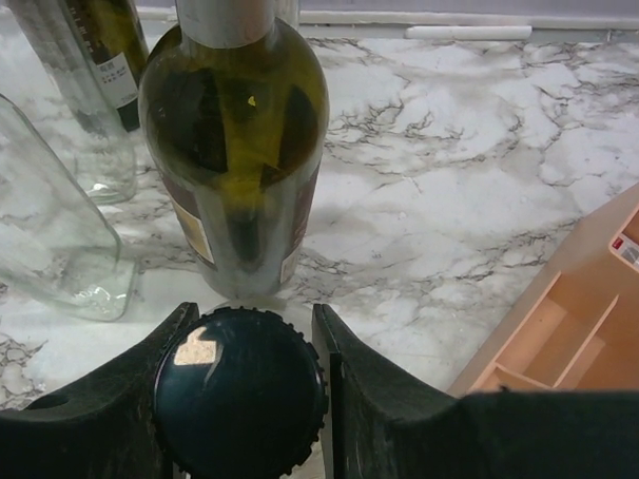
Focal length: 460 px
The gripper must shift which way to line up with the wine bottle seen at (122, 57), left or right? Easy: left.
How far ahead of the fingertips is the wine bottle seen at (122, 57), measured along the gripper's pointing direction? Roughly 22.6 cm.
